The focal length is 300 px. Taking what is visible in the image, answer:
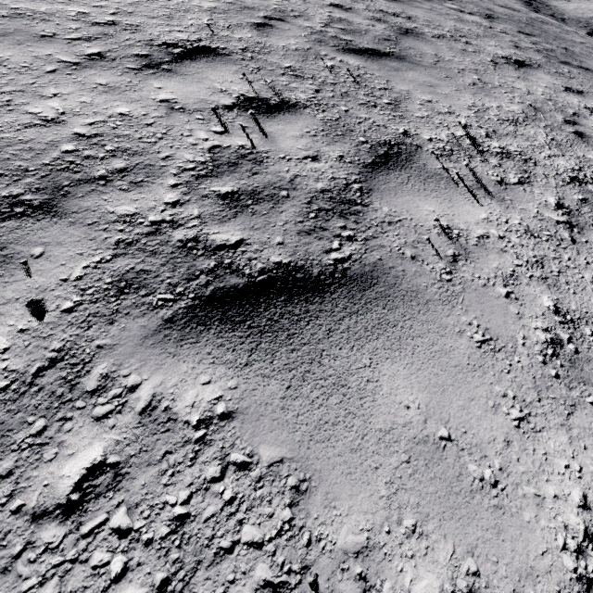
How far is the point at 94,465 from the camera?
95cm

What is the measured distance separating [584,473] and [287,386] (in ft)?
4.12

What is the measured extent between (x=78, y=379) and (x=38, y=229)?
0.83 m

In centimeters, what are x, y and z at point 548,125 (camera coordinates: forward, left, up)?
(362, -307, 209)

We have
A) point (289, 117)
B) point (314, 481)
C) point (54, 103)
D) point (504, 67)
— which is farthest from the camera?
point (504, 67)

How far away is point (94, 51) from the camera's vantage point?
8.34ft

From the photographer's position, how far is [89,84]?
7.26 feet

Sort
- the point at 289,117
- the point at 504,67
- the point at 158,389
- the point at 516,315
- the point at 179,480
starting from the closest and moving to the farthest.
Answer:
the point at 179,480, the point at 158,389, the point at 516,315, the point at 289,117, the point at 504,67

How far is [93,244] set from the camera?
1422mm

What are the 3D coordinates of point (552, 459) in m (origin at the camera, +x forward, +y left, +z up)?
(1.22, -1.05, -0.67)

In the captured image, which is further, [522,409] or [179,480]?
[522,409]

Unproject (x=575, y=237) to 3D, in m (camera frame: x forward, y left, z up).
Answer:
(2.24, -2.11, 0.44)

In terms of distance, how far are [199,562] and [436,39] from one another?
7.09 metres

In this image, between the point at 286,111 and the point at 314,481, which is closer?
the point at 314,481

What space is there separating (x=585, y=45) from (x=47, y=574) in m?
15.1

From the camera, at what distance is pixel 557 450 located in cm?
124

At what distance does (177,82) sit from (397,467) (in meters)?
3.07

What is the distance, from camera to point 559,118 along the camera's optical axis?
3.87 m

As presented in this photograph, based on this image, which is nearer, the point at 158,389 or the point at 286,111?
the point at 158,389

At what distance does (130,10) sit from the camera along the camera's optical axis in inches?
127

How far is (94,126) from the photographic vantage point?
192 cm

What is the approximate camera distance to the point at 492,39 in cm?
601

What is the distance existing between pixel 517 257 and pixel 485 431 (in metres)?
1.30
